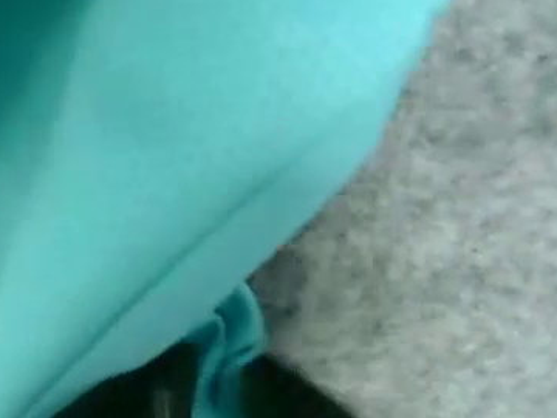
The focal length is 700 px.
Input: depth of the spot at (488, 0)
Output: 0.102 m.
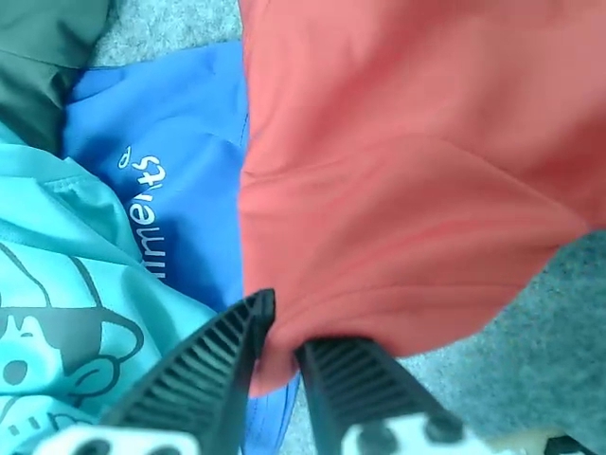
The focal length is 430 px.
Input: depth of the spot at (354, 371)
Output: 0.096 m.
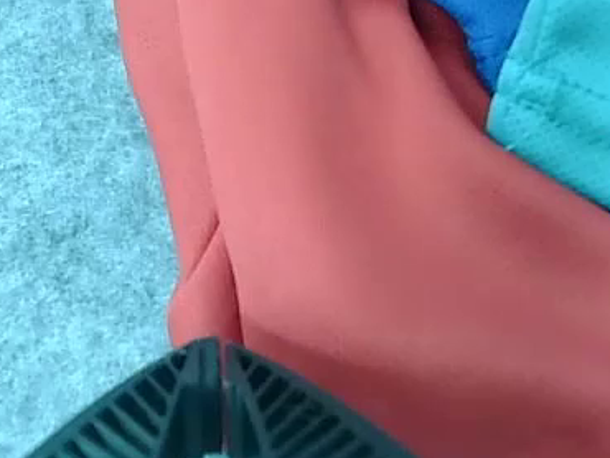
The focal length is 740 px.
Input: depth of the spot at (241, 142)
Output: 0.138 m.
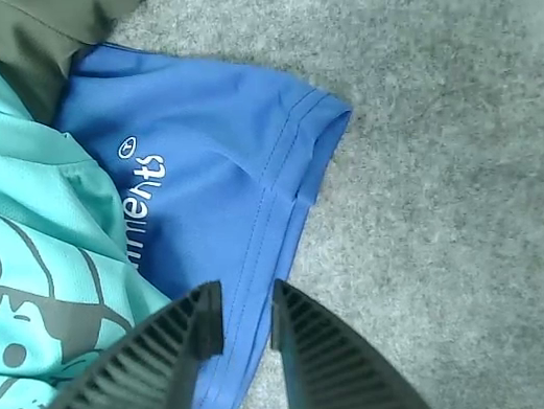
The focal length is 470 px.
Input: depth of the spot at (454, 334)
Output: 0.251 m.
